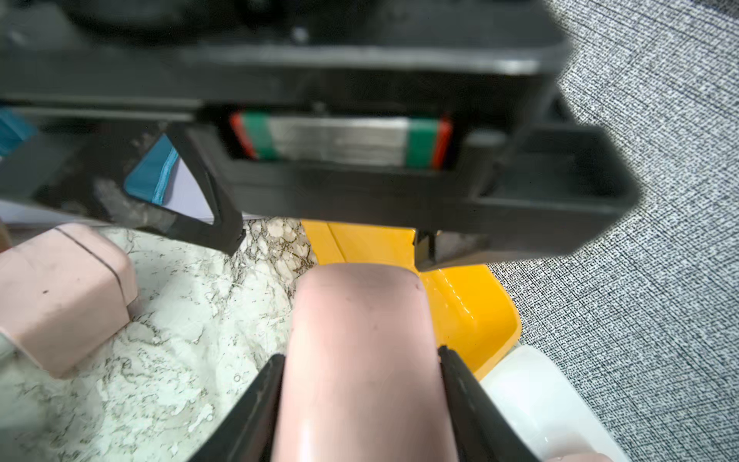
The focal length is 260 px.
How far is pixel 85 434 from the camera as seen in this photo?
17.7cm

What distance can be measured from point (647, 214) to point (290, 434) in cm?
51.5

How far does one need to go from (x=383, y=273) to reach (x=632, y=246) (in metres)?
0.476

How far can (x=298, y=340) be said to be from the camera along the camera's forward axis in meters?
0.082

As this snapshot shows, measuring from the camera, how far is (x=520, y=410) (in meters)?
0.339

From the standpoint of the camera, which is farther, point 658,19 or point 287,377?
point 658,19

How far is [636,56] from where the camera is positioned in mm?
359

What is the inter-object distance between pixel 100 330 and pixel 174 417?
8.3 cm

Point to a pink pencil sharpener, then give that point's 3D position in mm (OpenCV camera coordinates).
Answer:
[359, 360], at (0, 37, 76)

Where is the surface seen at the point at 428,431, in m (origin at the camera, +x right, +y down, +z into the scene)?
(0.019, 0.052, 0.070)

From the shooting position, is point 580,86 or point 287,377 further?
point 580,86

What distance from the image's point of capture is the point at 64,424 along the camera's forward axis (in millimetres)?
176

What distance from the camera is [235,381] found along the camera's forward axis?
0.233 metres

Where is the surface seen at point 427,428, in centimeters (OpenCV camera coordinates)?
(1.8, 5.2, 7.0)

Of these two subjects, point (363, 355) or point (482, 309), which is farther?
point (482, 309)

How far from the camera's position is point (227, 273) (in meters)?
0.296

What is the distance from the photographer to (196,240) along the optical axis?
0.098 m

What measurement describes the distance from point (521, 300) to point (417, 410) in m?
0.506
